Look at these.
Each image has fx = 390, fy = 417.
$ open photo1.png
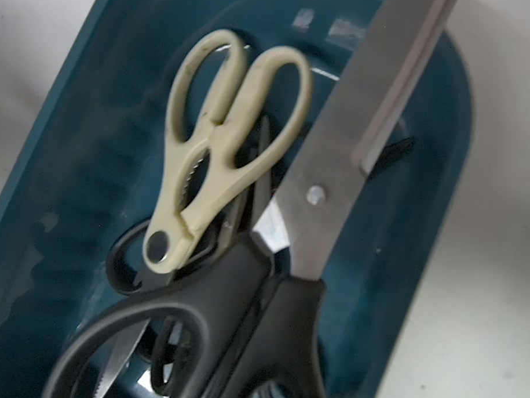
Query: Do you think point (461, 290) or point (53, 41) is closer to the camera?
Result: point (461, 290)
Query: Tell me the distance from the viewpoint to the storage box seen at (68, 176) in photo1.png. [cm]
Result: 18.9
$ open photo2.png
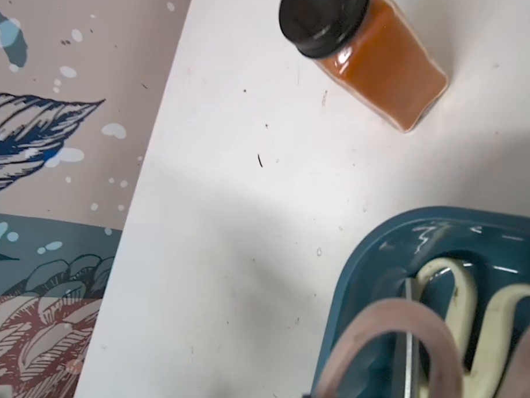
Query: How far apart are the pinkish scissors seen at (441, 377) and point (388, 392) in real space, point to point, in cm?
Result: 10.5
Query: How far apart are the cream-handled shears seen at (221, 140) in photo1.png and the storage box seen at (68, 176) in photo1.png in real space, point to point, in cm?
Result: 7.0
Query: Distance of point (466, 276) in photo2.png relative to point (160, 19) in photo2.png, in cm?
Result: 44.4
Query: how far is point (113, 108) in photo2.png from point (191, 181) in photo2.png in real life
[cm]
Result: 16.9
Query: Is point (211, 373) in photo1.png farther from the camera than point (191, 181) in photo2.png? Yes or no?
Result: No
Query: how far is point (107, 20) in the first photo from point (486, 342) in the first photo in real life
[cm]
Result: 21.9
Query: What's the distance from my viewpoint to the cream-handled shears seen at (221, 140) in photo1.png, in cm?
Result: 19.4
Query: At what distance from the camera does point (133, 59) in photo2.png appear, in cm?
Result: 47.9
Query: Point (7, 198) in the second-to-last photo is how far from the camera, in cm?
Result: 17.1
